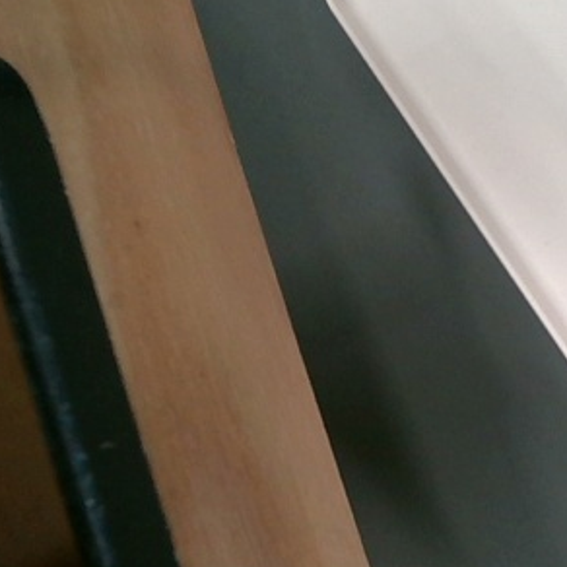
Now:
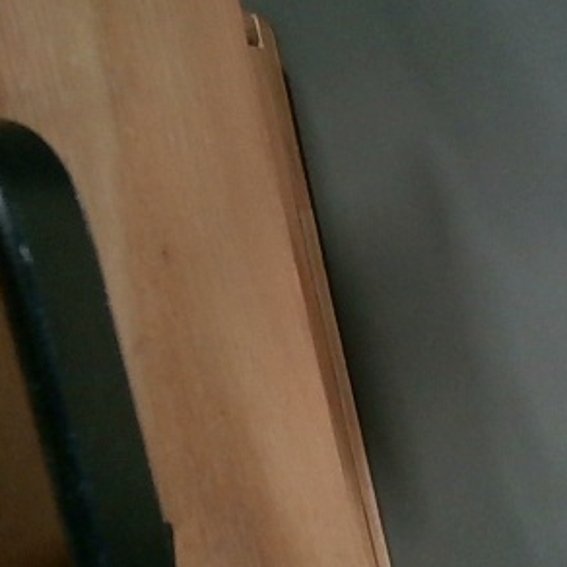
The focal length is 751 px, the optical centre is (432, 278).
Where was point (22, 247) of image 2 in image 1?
on the gripper
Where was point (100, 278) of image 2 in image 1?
on the gripper
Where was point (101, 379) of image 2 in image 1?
on the gripper
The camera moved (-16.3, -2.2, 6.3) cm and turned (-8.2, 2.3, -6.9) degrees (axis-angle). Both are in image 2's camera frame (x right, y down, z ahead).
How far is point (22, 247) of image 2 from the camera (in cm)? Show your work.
Same point in image 1: it moves with the camera, so can't triangulate
Estimated depth ≈ 10.1 cm
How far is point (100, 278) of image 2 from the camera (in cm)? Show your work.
Same point in image 1: it moves with the camera, so can't triangulate
Estimated depth ≈ 11.1 cm
